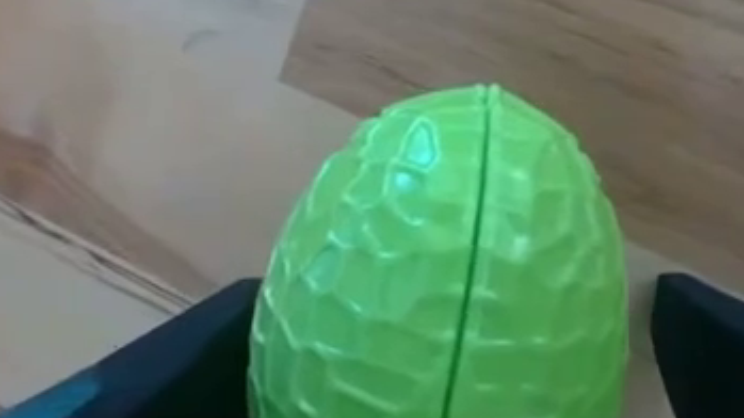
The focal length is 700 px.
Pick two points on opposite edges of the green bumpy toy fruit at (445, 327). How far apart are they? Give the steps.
Real size ≈ 4.7 cm
Endpoints: (252, 327), (627, 327)
Size in the image = 627 - 252 = 375 px
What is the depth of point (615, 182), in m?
0.109
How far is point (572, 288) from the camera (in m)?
0.078
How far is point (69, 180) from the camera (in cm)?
13.5
